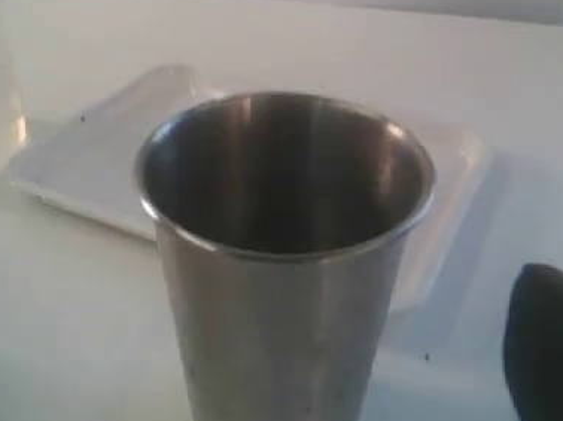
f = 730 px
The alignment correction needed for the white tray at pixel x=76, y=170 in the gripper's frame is 3.4 inches to the left and 3.9 inches down.
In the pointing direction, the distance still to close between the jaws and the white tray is 12.3 inches.
